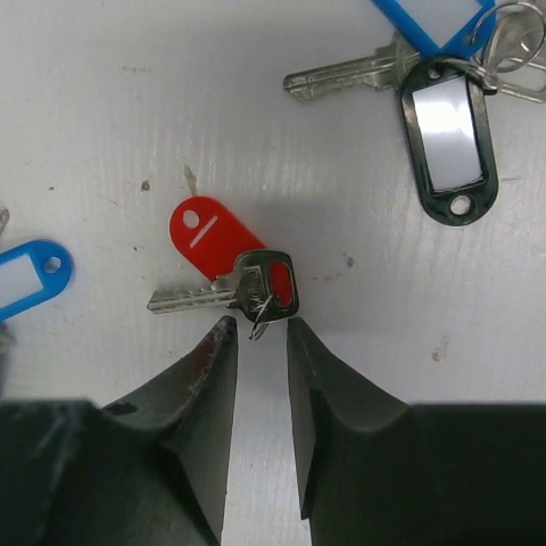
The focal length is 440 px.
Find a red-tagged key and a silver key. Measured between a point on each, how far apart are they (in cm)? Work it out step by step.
Red-tagged key: at (211, 238), depth ≈ 14.8 cm
Silver key: at (382, 71), depth ≈ 12.7 cm
Difference across the image ≈ 7.0 cm
Depth difference = 14.8 - 12.7 = 2.1 cm
Distance = √(difference across the image² + depth difference²) = √(7.0² + 2.1²) = 7.3 cm
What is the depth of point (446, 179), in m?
0.129
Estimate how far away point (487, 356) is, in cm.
14.3
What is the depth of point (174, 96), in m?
0.140
